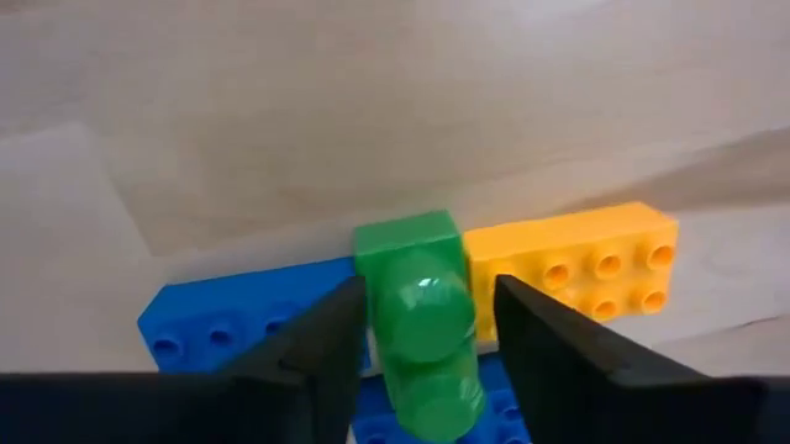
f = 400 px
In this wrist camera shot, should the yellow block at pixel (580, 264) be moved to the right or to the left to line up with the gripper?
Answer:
Left
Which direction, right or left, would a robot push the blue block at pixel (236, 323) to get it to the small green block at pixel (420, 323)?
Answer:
Right
